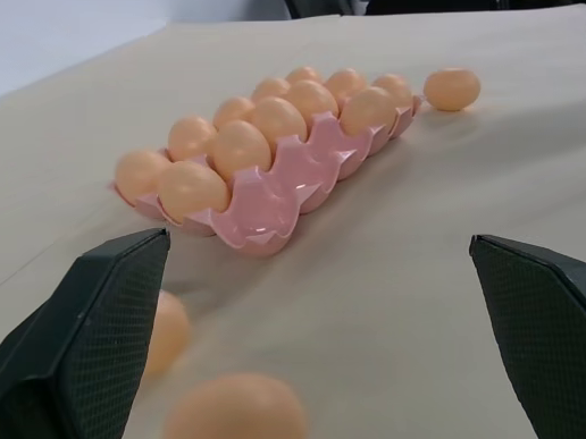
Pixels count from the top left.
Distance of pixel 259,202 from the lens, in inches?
9.9 inches
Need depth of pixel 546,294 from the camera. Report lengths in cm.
7.5 centimetres
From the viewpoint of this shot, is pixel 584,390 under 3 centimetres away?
nope
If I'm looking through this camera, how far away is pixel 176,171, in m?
0.258 metres
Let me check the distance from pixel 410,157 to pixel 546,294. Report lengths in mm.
282 millimetres
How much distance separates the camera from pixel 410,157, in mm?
345 millimetres
